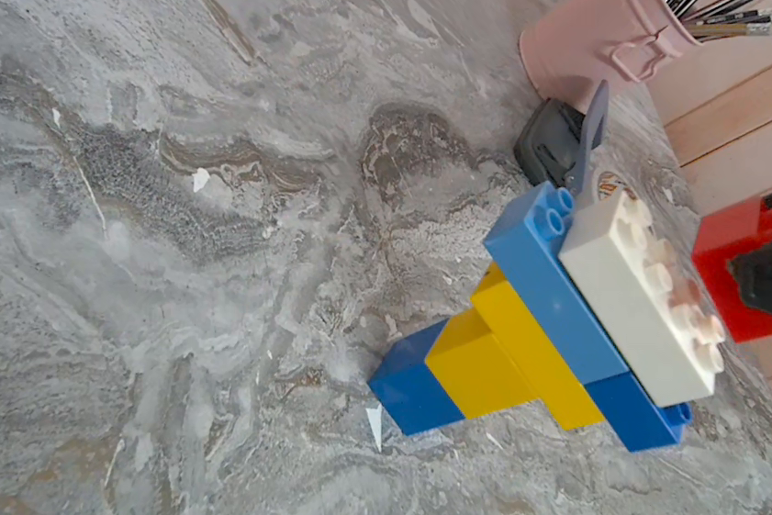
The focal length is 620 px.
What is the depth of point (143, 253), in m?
0.24
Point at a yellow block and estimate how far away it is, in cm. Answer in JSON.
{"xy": [513, 326], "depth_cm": 22.8}
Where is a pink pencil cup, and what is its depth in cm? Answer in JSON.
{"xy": [611, 31], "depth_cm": 47.1}
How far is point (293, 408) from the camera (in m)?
0.26
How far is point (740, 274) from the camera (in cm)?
18.5
